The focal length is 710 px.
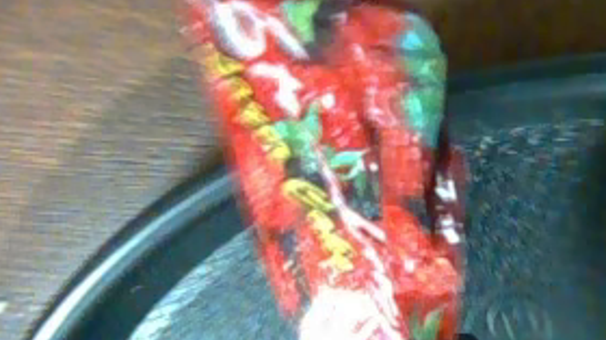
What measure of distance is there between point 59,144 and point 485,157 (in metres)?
0.110

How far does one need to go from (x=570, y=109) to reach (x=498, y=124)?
16 mm

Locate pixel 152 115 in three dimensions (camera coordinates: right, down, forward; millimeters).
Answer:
(-36, -14, 183)

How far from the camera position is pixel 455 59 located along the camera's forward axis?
15.1 centimetres

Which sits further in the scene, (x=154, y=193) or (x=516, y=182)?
(x=154, y=193)

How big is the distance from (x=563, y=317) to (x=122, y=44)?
12.3 cm

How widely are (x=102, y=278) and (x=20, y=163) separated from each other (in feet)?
0.157

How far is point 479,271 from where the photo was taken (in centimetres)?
16.0

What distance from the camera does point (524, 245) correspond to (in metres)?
0.154

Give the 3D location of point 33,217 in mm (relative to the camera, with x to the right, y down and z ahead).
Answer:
(-69, 12, 205)

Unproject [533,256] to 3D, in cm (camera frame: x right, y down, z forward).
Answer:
(5.2, 2.0, 15.4)

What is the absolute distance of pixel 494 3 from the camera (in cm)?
14.5

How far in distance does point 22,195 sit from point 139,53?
0.178 feet

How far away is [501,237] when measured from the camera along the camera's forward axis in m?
0.156

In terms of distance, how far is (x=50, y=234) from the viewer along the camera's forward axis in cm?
20.5

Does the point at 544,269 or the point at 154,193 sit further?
the point at 154,193

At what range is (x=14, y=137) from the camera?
0.655ft

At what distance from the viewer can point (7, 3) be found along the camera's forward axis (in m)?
0.189

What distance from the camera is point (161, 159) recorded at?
0.186 metres

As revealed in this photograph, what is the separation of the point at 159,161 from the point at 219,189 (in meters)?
0.035
